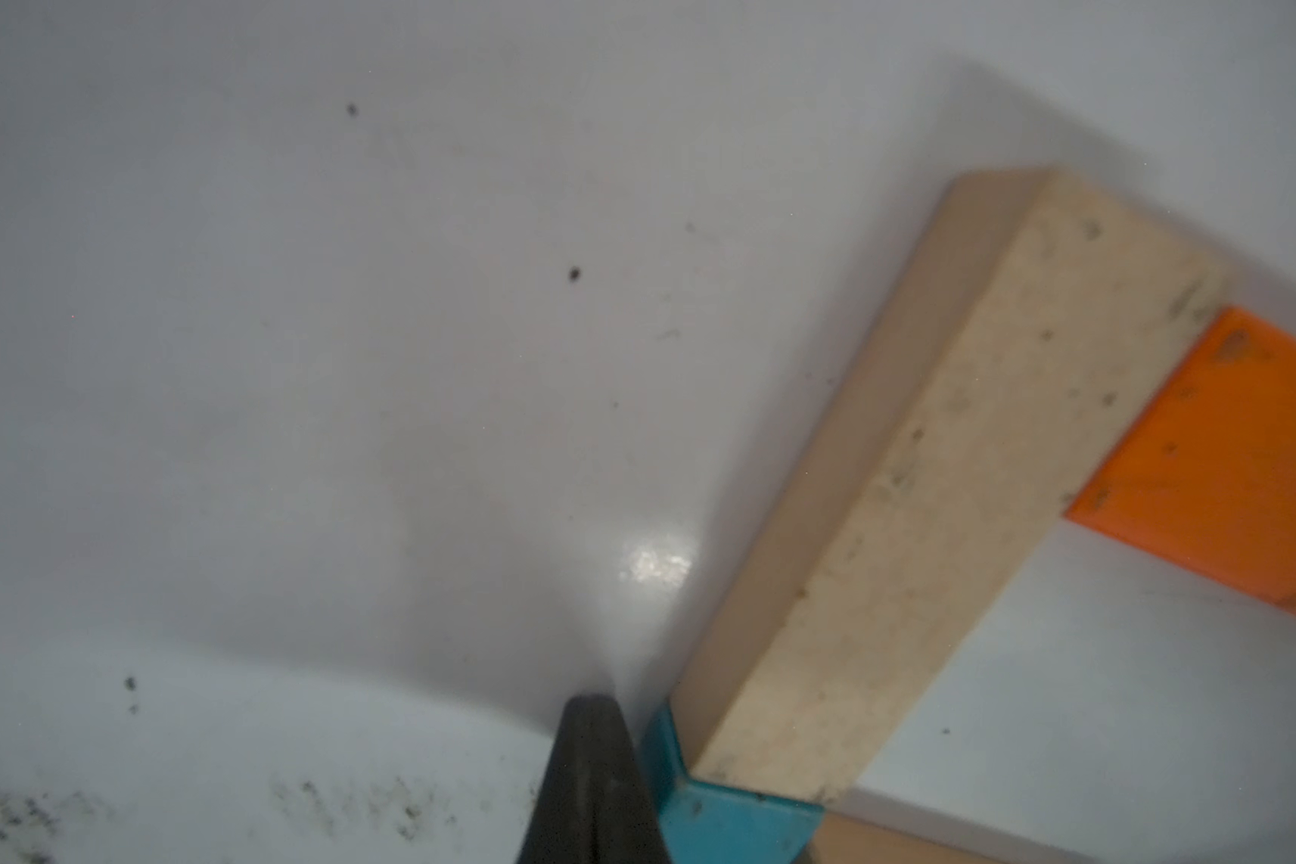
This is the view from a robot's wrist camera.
1. how wide the stem bar @ [935, 489] is?
1. 0.032m 2. 0.016m
1
2. Depth-wise, the stem bar @ [935, 489] or the teal bar @ [722, 824]: which comes first?
1. the stem bar 2. the teal bar
1
